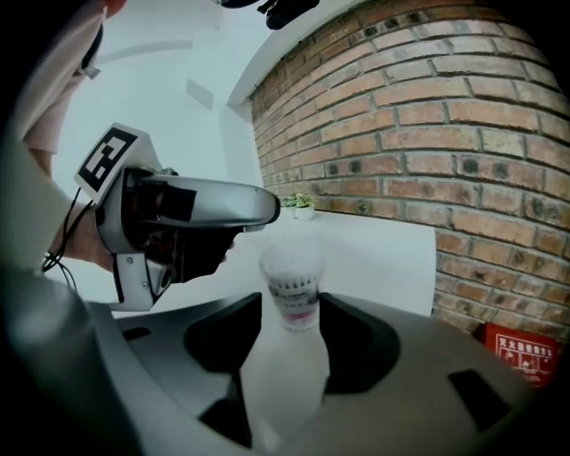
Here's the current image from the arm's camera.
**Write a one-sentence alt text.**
A gripper holds a clear cup-like container near a white surface and a brick wall, with another gripper to the left.

**The spot at pixel (221, 193) vs the spot at pixel (407, 249): is the first one nearer the camera?**
yes

**The spot at pixel (362, 199) vs the spot at pixel (221, 173), which is nearer the lens?**
the spot at pixel (362, 199)

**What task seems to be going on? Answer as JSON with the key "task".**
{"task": "holding a clear cup-like container with a gripper"}

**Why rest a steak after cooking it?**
Resting lets the juices settle so that less of them run out when it's cut.

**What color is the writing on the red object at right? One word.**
White

**Which has more distance from the camera: the spot at pixel (326, 198) or the container at pixel (293, 294)?**
the spot at pixel (326, 198)

